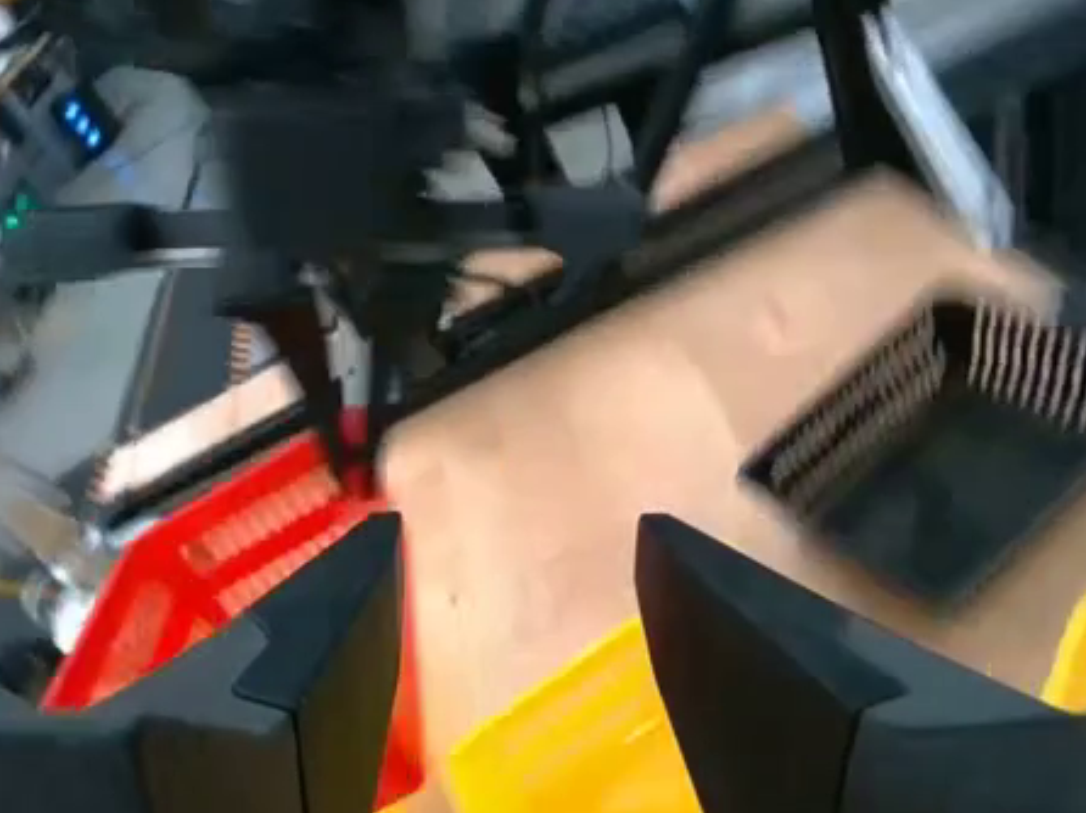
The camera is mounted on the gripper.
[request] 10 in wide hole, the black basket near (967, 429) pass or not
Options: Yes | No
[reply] Yes
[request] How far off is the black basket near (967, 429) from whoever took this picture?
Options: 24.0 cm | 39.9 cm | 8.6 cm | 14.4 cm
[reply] 39.9 cm
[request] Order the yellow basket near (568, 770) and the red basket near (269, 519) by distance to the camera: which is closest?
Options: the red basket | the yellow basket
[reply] the red basket
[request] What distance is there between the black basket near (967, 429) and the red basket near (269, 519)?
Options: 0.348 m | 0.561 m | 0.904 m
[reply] 0.348 m
